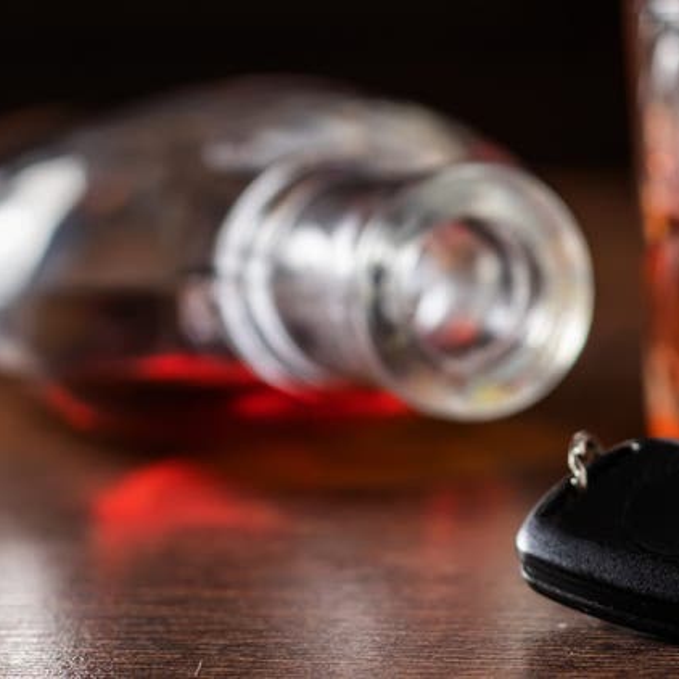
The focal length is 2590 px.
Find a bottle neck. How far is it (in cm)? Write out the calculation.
Position in the image: (407, 283)
Edge pixels: (214, 264), (591, 303)
Size in the image = sqrt((591 - 214)^2 + (303 - 264)^2) = 379 px
Real size: about 6.0 cm
Distance = focal length * real size / size in the image = 2590 * 6.0 / 379 = 41.0 cm
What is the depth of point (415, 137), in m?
0.45
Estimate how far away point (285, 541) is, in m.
0.38
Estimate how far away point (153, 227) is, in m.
0.44
